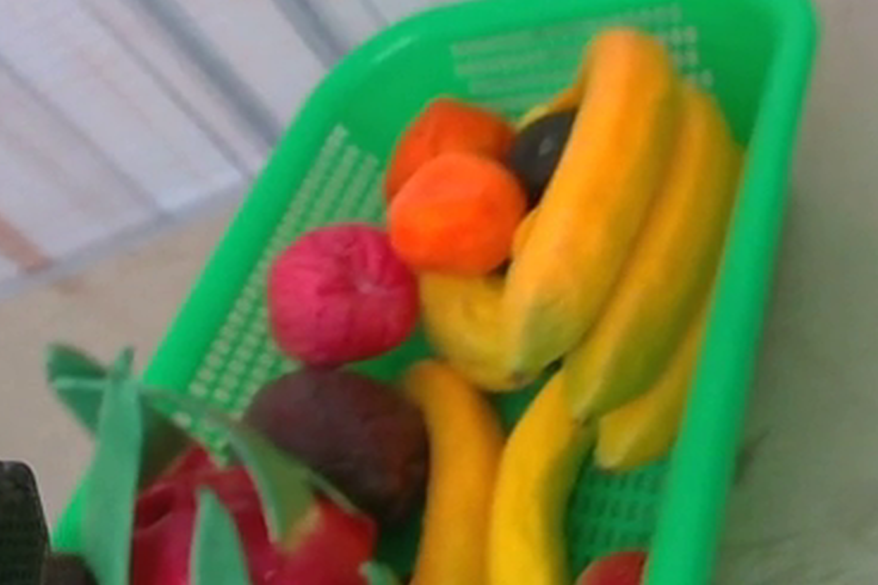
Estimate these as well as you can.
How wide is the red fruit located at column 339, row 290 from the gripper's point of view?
6.4 cm
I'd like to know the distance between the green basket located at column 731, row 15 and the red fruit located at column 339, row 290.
20.4 cm
